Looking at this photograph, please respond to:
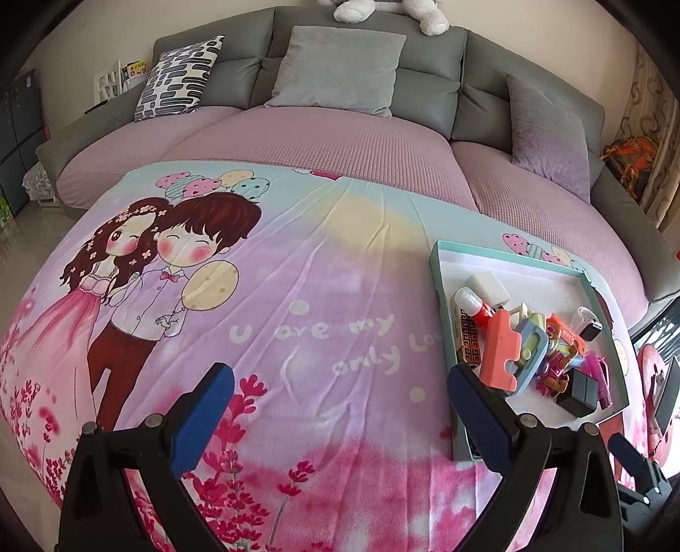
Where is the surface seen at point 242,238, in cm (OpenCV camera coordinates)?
(-11.2, -6.2, 28.5)

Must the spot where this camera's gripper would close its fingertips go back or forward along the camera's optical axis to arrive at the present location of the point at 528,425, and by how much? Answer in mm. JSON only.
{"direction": "back", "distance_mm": 71}

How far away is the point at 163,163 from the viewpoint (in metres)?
0.413

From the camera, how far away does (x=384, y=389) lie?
20.4 cm

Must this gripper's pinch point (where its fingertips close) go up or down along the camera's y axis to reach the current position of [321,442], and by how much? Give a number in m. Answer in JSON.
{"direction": "down", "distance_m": 0.078}

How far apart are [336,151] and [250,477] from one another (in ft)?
1.721

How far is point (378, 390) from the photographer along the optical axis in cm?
20.3

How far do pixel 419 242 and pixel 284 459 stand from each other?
278 mm

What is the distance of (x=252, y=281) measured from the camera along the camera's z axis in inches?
10.03

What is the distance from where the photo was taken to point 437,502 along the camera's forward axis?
0.469 feet

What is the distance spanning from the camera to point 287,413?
184 millimetres

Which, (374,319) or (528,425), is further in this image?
(374,319)

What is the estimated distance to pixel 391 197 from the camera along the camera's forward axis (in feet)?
1.215

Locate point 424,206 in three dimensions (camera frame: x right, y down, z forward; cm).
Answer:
(13.0, -13.1, 36.6)

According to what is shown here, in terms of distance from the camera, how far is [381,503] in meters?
0.143

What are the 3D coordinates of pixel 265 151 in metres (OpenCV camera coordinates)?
(-0.148, -0.283, 0.456)

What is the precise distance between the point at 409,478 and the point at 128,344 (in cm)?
28.0

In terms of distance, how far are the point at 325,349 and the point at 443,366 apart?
0.356ft

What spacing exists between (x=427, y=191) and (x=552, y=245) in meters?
0.267

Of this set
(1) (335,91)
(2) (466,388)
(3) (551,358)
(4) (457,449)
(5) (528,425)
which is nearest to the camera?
(5) (528,425)

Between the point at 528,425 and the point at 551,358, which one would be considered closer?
the point at 528,425

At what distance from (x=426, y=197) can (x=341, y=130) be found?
0.302 metres

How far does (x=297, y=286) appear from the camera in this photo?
0.257 m

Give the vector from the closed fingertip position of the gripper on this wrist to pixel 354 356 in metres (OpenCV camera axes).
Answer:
(0.013, 0.021, 0.090)

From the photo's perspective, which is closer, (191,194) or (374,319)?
(374,319)

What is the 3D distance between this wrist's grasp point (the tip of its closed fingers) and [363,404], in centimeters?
8.7

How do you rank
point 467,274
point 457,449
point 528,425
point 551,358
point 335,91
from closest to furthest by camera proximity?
point 528,425 → point 457,449 → point 551,358 → point 467,274 → point 335,91
